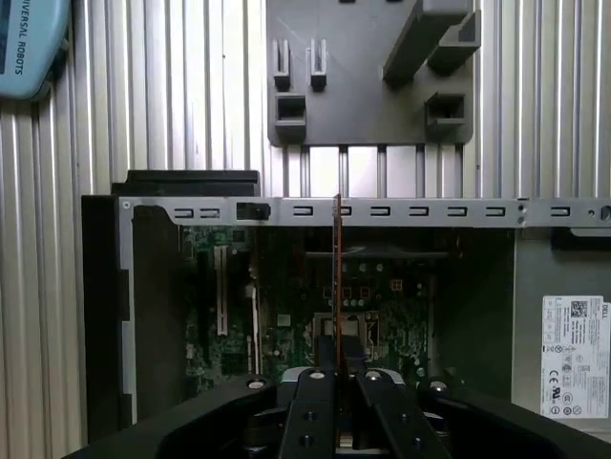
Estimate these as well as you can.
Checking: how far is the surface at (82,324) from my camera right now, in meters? approx. 0.392 meters
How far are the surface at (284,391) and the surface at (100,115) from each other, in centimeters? approx. 37.4 centimeters
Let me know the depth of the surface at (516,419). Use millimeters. approx. 93 millimeters
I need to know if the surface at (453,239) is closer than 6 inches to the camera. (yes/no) no
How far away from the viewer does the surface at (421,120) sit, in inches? approx. 14.9 inches
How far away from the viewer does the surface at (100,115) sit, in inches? approx. 15.1 inches
